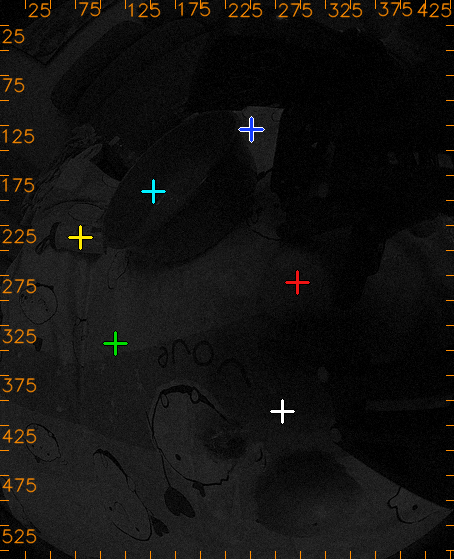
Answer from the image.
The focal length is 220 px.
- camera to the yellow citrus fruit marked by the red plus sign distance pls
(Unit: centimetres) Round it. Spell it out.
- Eleven centimetres
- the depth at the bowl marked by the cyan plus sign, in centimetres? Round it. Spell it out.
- Thirty centimetres
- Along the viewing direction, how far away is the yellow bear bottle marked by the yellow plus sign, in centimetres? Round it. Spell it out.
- Thirty-seven centimetres
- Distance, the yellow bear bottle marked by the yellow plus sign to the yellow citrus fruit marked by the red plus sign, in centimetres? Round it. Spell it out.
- Forty-five centimetres
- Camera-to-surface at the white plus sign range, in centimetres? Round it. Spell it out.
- Twelve centimetres
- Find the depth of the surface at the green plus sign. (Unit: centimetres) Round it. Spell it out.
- Twenty-five centimetres
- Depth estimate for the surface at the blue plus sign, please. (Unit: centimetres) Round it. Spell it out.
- Twenty-nine centimetres
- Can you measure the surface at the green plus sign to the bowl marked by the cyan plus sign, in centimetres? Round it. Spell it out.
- Twenty-three centimetres
